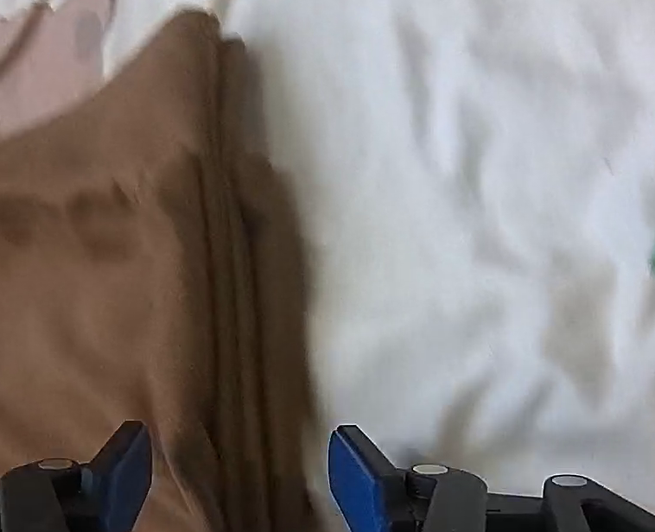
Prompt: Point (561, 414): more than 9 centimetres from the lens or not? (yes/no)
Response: yes

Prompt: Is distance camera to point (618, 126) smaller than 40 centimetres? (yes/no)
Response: yes

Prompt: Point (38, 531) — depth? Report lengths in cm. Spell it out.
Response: seven centimetres

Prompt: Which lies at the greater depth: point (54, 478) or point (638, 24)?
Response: point (638, 24)

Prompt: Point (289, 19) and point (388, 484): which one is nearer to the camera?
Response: point (388, 484)

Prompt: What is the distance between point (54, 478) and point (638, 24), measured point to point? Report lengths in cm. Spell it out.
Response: nineteen centimetres

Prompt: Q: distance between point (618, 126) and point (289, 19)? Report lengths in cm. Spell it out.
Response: thirteen centimetres

